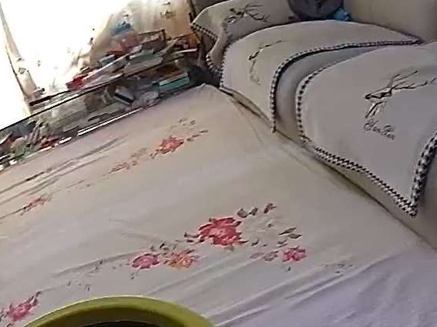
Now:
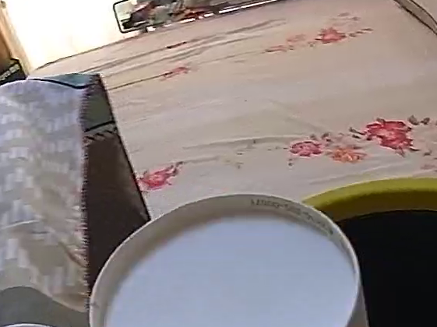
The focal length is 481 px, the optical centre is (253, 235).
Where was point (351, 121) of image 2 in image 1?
[186, 226]
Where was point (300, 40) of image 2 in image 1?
[142, 154]
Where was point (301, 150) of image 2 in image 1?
[141, 263]
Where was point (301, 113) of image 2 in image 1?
[142, 227]
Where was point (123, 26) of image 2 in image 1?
out of view
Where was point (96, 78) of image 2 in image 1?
out of view
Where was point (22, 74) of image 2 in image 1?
out of view
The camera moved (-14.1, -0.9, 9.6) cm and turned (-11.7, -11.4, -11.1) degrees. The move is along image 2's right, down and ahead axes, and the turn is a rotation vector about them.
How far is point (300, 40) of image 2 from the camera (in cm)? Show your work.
Same point in image 1: (142, 154)
Lens distortion: too large to triangulate
Estimated depth ≈ 164.7 cm
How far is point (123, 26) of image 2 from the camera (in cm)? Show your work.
Same point in image 1: out of view, so can't triangulate
Estimated depth ≈ 221.7 cm
